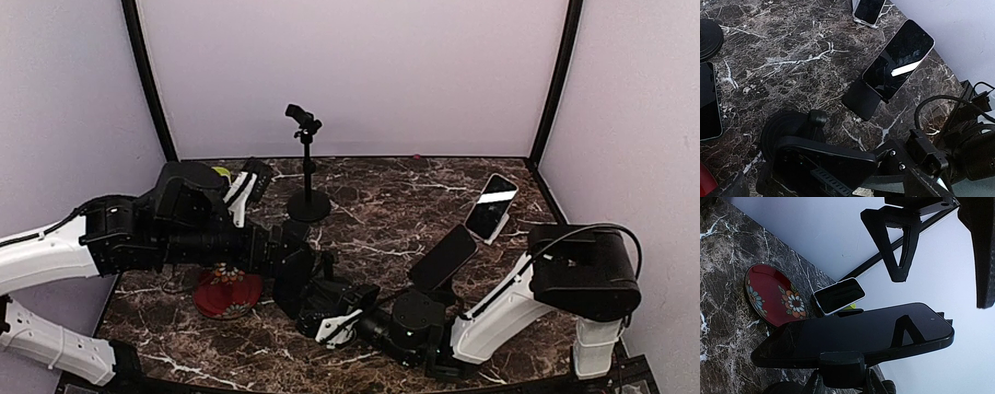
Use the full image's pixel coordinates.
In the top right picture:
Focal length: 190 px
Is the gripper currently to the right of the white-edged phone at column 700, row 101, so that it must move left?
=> yes
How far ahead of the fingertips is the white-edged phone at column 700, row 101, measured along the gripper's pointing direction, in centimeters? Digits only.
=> 18.4
